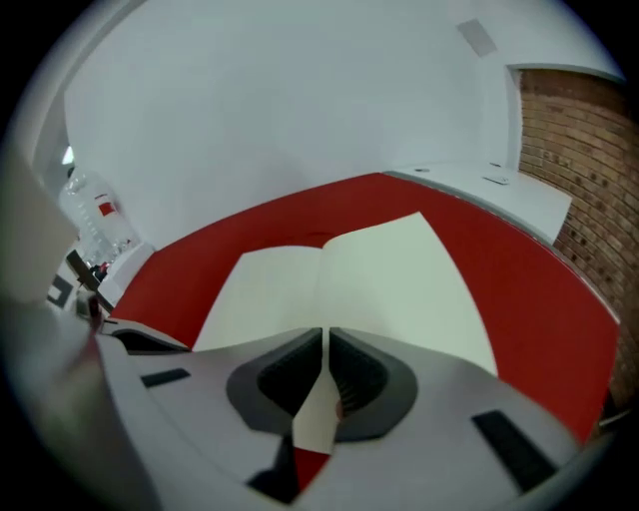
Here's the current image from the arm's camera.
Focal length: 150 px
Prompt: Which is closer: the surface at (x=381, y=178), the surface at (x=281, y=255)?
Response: surface at (x=281, y=255)

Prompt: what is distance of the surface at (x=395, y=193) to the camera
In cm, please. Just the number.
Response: 36.2

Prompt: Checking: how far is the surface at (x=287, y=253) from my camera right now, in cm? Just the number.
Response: 22.2

